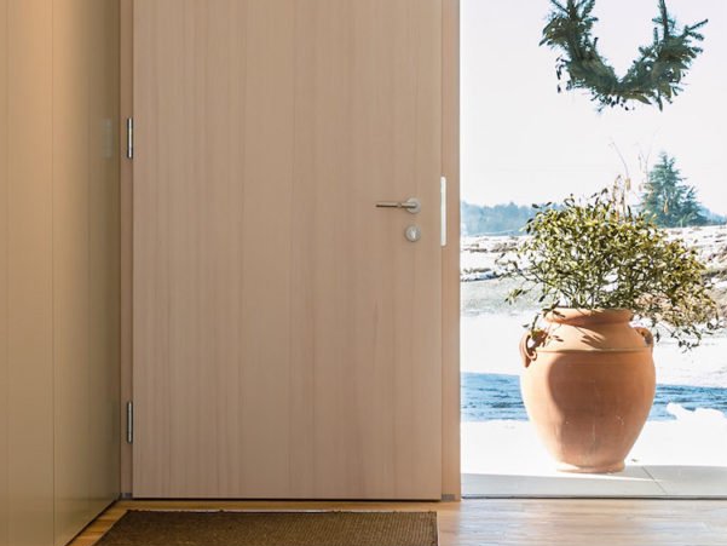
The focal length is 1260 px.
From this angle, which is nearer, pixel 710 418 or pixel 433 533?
pixel 433 533

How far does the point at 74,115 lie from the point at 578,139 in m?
2.36

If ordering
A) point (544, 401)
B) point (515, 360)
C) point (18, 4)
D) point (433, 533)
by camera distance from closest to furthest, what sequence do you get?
point (18, 4) < point (433, 533) < point (544, 401) < point (515, 360)

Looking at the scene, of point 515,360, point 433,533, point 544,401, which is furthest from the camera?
point 515,360

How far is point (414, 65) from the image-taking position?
4.26 m

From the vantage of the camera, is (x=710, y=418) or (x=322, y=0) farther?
(x=710, y=418)

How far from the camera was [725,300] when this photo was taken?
215 inches

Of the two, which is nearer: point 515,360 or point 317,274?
point 317,274

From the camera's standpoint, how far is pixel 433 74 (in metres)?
4.26

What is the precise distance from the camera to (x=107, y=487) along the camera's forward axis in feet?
14.0

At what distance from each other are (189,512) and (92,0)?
1689 millimetres

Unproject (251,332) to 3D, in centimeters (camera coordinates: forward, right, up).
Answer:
(434, -38, -20)

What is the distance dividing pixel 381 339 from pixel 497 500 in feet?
2.20

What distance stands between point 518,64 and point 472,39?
0.74 feet

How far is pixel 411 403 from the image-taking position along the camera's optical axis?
432cm

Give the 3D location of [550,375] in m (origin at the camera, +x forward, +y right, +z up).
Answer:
(4.61, 0.68, -0.37)

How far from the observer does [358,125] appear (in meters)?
4.29

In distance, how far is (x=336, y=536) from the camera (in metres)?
3.89

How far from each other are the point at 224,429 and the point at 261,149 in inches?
37.8

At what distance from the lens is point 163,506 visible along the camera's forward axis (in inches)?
170

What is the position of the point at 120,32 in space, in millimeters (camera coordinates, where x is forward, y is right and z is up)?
(4323, -834, 827)

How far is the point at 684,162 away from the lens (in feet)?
17.3

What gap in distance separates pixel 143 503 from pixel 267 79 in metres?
1.50
